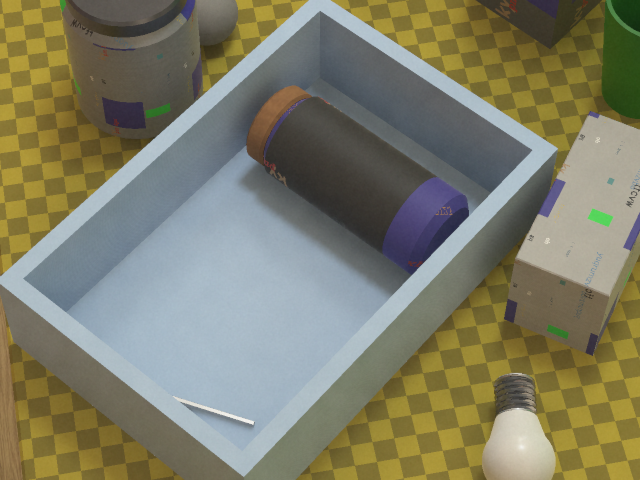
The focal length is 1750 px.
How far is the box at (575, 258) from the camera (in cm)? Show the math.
Physical size ≈ 14.5 cm
Edges: (541, 334), (636, 128)
Apparent size = √((636 − 541)² + (334 − 128)²) = 227 px
Depth = focal length × physical size ÷ apparent size = 1750 × 14.5 ÷ 227 = 111.8 cm
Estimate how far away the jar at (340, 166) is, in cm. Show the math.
Physical size ≈ 15.0 cm
Edges: (260, 109), (444, 239)
Apparent size = √((444 − 260)² + (239 − 109)²) = 225 px
Depth = focal length × physical size ÷ apparent size = 1750 × 15.0 ÷ 225 = 116.7 cm
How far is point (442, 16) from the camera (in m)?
1.266
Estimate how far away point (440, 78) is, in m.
1.140
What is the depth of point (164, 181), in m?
1.132
